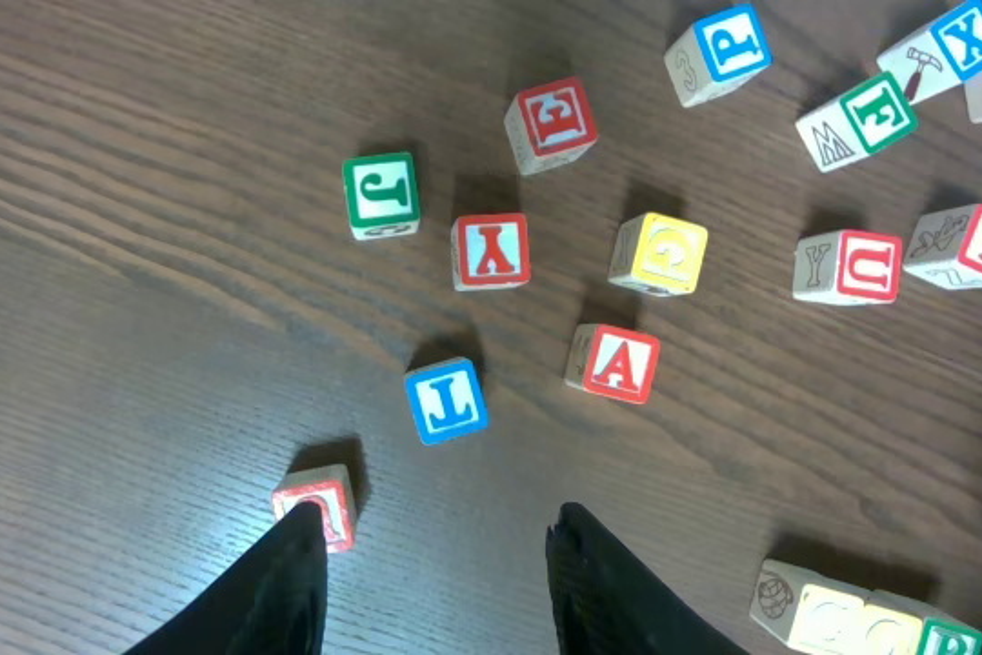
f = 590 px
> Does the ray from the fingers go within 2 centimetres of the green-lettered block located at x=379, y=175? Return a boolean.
false
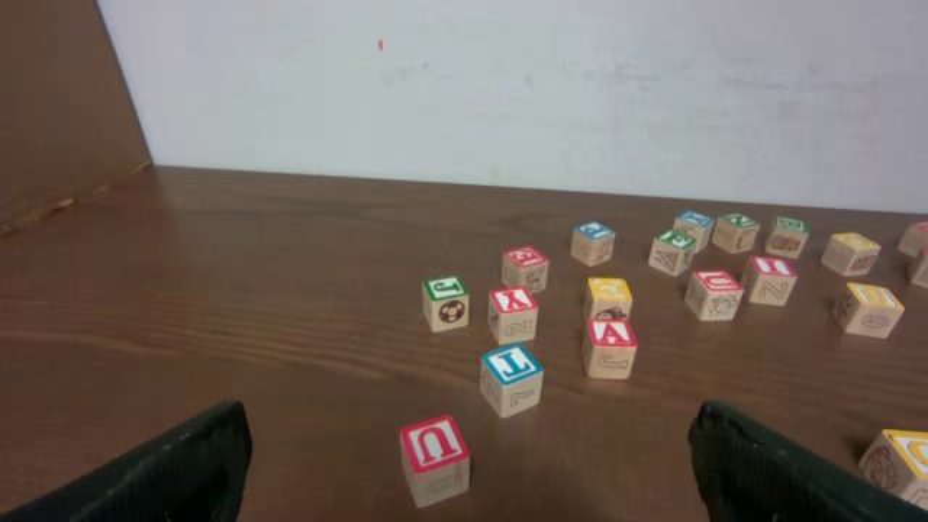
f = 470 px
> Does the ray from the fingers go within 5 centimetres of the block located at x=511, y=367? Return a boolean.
false
